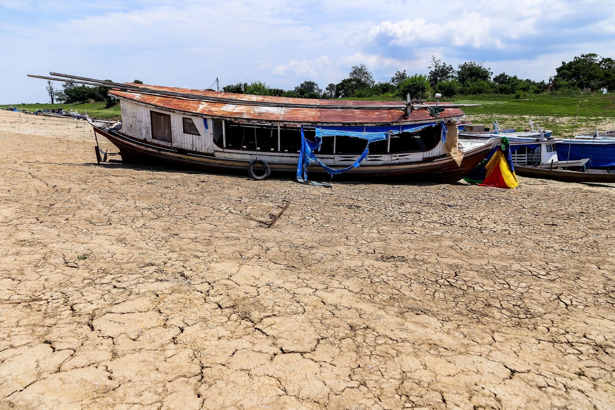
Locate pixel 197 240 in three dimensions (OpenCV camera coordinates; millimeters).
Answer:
(-2292, 742, 7391)

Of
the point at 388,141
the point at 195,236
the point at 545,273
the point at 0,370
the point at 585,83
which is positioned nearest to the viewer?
the point at 0,370

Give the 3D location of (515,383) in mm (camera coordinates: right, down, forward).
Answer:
(2331, 2007, 3992)

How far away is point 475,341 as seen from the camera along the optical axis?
4684mm

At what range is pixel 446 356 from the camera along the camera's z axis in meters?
4.39

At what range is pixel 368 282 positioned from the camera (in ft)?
19.8

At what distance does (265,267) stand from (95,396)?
127 inches

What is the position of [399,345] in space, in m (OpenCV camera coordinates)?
(1.18, 1.80, 4.55)

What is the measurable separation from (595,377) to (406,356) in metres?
2.13

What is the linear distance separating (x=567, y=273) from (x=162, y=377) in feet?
22.4

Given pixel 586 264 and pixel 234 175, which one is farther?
pixel 234 175

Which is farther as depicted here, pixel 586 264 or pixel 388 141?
pixel 388 141

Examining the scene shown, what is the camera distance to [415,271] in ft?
21.1

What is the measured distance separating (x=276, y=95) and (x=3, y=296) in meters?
44.5

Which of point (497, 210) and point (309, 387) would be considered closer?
point (309, 387)

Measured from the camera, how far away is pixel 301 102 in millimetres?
15367

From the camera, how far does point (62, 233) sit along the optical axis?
285 inches

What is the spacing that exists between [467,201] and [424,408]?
860 centimetres

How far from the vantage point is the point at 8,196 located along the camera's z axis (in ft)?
30.1

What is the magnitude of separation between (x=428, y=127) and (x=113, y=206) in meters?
11.7

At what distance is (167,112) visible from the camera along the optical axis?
44.4 ft

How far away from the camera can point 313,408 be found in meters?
3.59

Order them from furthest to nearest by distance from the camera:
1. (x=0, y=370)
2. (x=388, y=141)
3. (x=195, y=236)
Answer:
1. (x=388, y=141)
2. (x=195, y=236)
3. (x=0, y=370)
